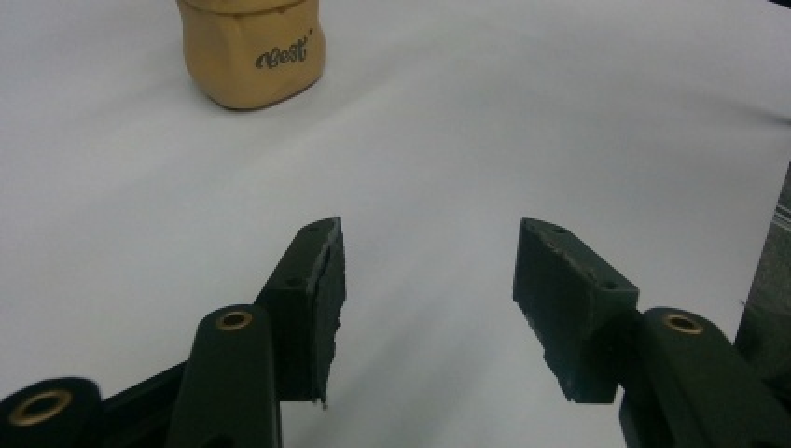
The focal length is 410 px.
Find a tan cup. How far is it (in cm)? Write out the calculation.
Position in the image: (254, 40)
Edges: (185, 54), (325, 54)
Apparent size = 325 - 185 = 140 px
True size: about 8.0 cm
Depth = focal length * true size / apparent size = 410 * 8.0 / 140 = 23.4 cm
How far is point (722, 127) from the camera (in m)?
0.29
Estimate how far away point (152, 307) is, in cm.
17.7
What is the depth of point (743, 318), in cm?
20.2
